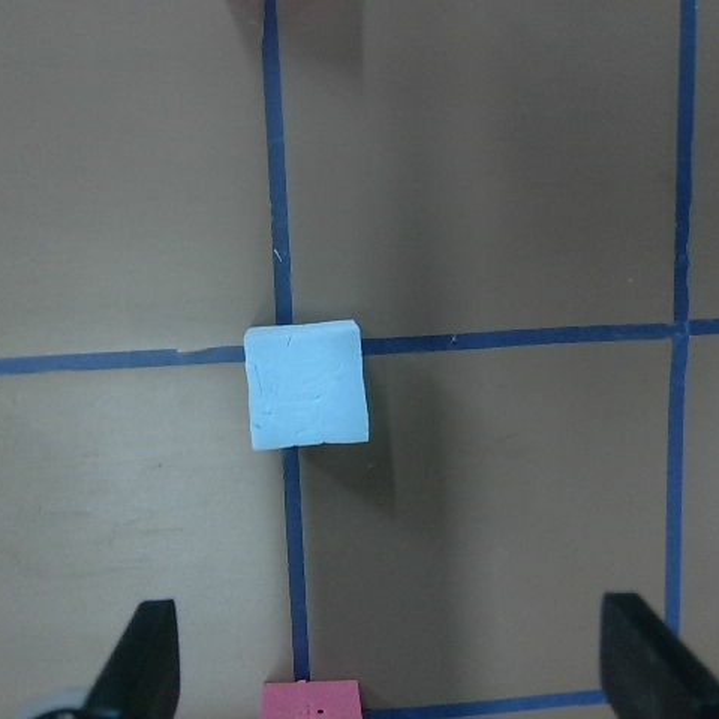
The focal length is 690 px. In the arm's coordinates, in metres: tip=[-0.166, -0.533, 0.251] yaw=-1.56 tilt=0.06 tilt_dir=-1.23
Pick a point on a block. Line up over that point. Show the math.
Block: pixel (304, 367)
Where the gripper would land: (335, 438)
Gap right in the image ~ -0.015 m
Gap up in the image ~ 0.037 m
Image right, in the arm's axes = (cos(yaw), sin(yaw)) = (cos(-1.56), sin(-1.56)) = (0.011, -1.000)
Image up, in the arm's axes = (-sin(yaw), cos(yaw)) = (1.000, 0.011)
Move = gap right * image right + gap up * image up = -0.015 * (0.011, -1.000) + 0.037 * (1.000, 0.011) = (0.037, 0.015) m
Target = tip + move = (-0.166, -0.533) + (0.037, 0.015) = (-0.129, -0.518) m
Distance to move = sqrt(0.037**2 + 0.015**2) = 0.040 m
Lined up before moving (within 0.02 m)? 0.040 >= 0.02, so no
